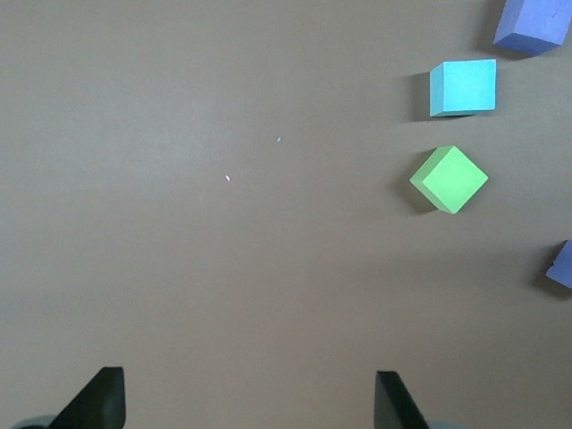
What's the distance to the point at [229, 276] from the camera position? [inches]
About 24.4 inches.

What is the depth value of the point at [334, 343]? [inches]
About 24.6 inches.

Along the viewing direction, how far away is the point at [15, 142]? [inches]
About 24.0 inches.

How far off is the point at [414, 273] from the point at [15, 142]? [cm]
About 60.4 centimetres.

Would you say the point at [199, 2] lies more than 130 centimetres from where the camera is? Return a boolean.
False

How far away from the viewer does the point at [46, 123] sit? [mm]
About 604 millimetres.

